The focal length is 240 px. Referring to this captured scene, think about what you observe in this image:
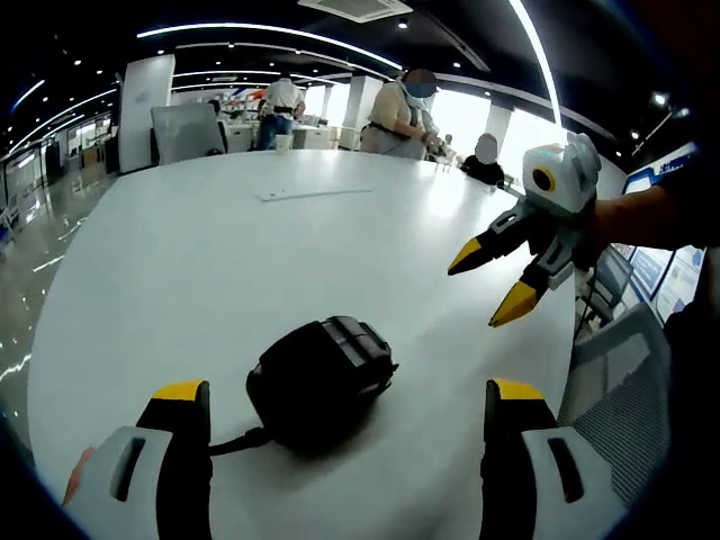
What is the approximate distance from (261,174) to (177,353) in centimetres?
58.7

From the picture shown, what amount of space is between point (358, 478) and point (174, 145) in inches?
47.60

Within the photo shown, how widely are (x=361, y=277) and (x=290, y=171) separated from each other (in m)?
0.53

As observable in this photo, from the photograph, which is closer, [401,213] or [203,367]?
[203,367]

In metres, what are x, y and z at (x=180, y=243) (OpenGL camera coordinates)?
(-0.265, 0.050, -0.293)

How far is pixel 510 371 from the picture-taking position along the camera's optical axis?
0.22m

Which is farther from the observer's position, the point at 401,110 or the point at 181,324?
the point at 401,110

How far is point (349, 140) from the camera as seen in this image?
4.63 meters

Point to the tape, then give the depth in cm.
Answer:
(322, 378), 10.2 cm

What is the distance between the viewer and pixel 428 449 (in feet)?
0.48

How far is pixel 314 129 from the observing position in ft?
9.03

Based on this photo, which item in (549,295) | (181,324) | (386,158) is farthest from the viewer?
(386,158)

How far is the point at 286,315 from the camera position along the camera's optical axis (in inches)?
9.26

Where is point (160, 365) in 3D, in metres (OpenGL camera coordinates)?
(-0.172, -0.079, -0.149)

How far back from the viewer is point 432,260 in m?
0.39

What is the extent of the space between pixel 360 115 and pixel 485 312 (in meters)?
5.82

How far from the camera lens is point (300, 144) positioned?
276.8 cm

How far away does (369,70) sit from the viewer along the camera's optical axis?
3.92 m
